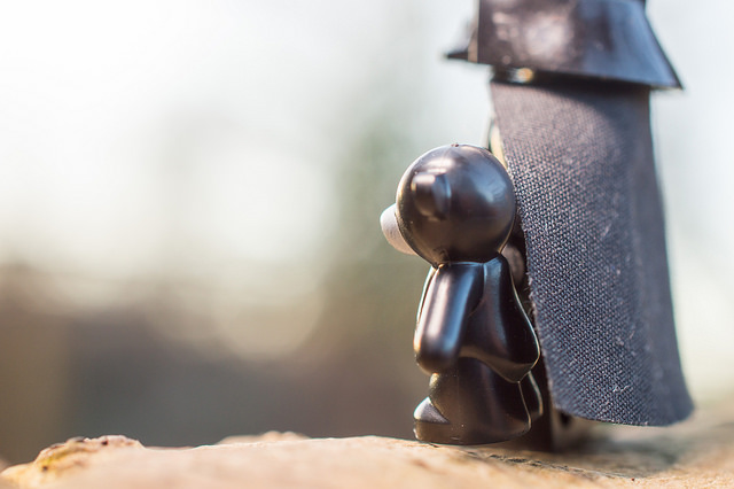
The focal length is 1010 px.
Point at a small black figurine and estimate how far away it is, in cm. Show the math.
Location: (467, 299)
Endpoints: (446, 147), (485, 441)
Size in the image = √((485 - 446)² + (441 - 147)²) = 297 px
Physical size ≈ 2.3 cm
Depth = focal length × physical size / size in the image = 1010 × 2.3 / 297 = 7.8 cm
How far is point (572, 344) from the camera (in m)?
0.08
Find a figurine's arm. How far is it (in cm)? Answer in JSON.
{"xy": [446, 315], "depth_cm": 7.6}
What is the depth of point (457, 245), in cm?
7.9
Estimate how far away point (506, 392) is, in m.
0.08
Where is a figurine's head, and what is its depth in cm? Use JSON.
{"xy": [455, 204], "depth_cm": 7.8}
